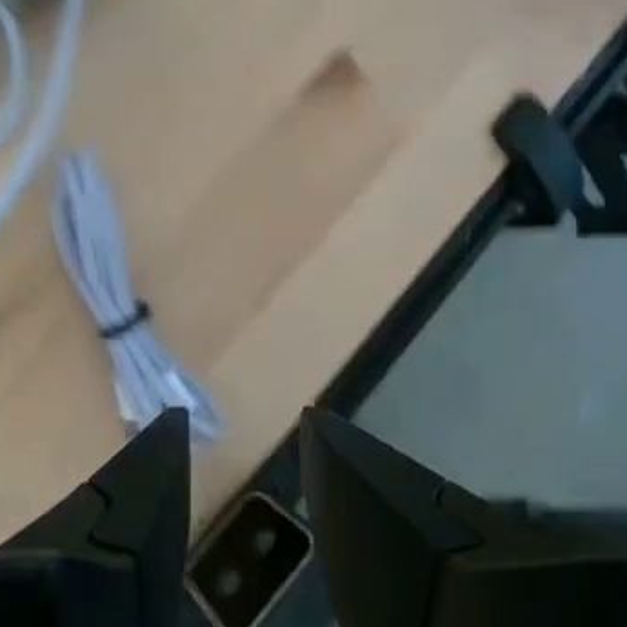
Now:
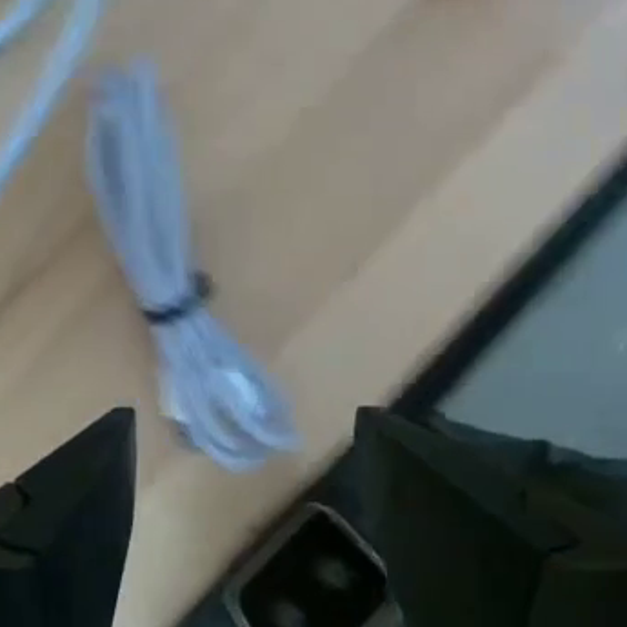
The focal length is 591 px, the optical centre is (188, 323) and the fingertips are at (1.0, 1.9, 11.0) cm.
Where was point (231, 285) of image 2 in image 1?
[165, 309]
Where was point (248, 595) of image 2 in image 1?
[199, 571]
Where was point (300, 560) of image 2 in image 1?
[241, 536]
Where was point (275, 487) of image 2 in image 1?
[218, 479]
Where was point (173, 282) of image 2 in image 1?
[120, 306]
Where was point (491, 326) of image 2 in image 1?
[388, 344]
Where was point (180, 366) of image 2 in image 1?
[129, 373]
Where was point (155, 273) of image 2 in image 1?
[107, 299]
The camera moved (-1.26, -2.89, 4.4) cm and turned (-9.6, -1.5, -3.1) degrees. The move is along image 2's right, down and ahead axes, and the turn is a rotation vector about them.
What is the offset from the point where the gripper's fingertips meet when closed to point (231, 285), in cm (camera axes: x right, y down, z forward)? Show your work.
In image 1: (165, 309)
Lens distortion: small
Without the rotation = (165, 309) rotated by (9.6, 1.5, 3.1) degrees = (184, 208)
Shift in y = 208 − 285 = -77 px
Pixels from centre = 208 − 323 = -115 px
Depth = (focal length × move down − pixels from centre × move ahead) / shift = (591 × (-2.89) − (-115) × 4.4) / (-77) = (-1707.99 − (-506)) / (-77) = -1201.99 / (-77) = 15.6 cm
Right of the camera = (x − centre x) × depth / focal length = (231 − 188) × 15.6 / 591 = 1.1 cm
Down from the camera = (y − centre y) × depth / focal length = (285 − 323) × 15.6 / 591 = -1.0 cm
Offset = (right, down, depth) − fingertips = (1.1, -1.0, 15.6) − (1.0, 1.9, 11.0) = (0.1, -2.9, 4.6) cm
Is that point where the fingertips would close? no
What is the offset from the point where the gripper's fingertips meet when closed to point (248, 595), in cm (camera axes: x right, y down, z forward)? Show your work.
In image 1: (199, 571)
Lens distortion: small
Without the rotation = (199, 571) rotated by (9.6, 1.5, 3.1) degrees = (203, 462)
Shift in y = 462 − 595 = -133 px
Pixels from centre = 462 − 323 = 139 px
Depth = (focal length × move down − pixels from centre × move ahead) / shift = (591 × (-2.89) − 139 × 4.4) / (-133) = (-1707.99 − 611.6) / (-133) = -2319.59 / (-133) = 17.4 cm
Right of the camera = (x − centre x) × depth / focal length = (248 − 188) × 17.4 / 591 = 1.8 cm
Down from the camera = (y − centre y) × depth / focal length = (595 − 323) × 17.4 / 591 = 8.0 cm
Offset = (right, down, depth) − fingertips = (1.8, 8.0, 17.4) − (1.0, 1.9, 11.0) = (0.8, 6.1, 6.4) cm
Is that point where the fingertips would close? no
